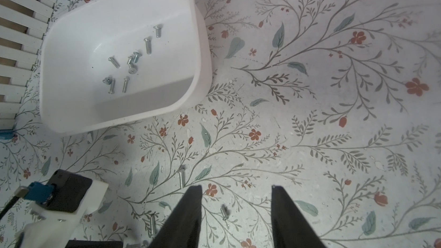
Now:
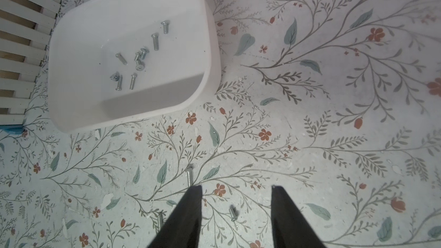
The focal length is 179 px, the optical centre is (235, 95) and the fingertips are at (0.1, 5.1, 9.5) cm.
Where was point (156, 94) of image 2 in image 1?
[149, 97]
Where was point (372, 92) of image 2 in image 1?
[355, 92]
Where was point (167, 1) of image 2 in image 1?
[159, 6]
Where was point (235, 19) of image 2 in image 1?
[226, 23]
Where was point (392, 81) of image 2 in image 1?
[374, 81]
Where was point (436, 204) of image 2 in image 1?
[415, 197]
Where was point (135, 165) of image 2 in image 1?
[127, 167]
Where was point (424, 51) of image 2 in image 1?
[402, 53]
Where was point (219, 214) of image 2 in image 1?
[210, 214]
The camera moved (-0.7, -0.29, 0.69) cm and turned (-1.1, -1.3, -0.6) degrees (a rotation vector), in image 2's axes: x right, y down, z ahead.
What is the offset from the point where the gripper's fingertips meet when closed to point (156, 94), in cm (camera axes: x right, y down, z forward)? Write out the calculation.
Match in image 1: (149, 97)
Lens distortion: small
Corrected for the turn = (149, 97) rotated by (1.1, 1.3, 0.6) degrees = (154, 93)
Parallax in x = 154 − 156 = -2 px, too small to triangulate
Depth by eye ≈ 27.2 cm
Right of the camera ≈ -11.9 cm
Down from the camera ≈ 0.0 cm
From the fingertips = (right, down, depth) − fingertips = (-11.9, 0.0, 27.2) − (0.1, 5.1, 9.5) = (-12.0, -5.1, 17.7) cm
Is that point where the fingertips would close? no
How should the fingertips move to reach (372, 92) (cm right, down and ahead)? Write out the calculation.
Match in image 1: (355, 92)
Lens distortion: small
Corrected for the turn = (355, 92) rotated by (1.1, 1.3, 0.6) degrees = (361, 90)
Parallax in x = 361 − 372 = -11 px
Pixels from centre = 361 − 235 = 126 px
Depth = (focal length × move right − pixels from centre × move ahead) ÷ parallax = (179 × (-0.7) − 126 × 0.69) ÷ (-11) = (-125.3 − 86.94) ÷ (-11) = -212.24 ÷ (-11) = 19.3 cm
Right of the camera = (x − centre x) × depth ÷ focal length = (372 − 235) × 19.3 ÷ 179 = 14.8 cm
Down from the camera = (y − centre y) × depth ÷ focal length = (92 − 95) × 19.3 ÷ 179 = -0.3 cm
From the fingertips = (right, down, depth) − fingertips = (14.8, -0.3, 19.3) − (0.1, 5.1, 9.5) = (14.7, -5.4, 9.8) cm
Is that point where the fingertips would close? no
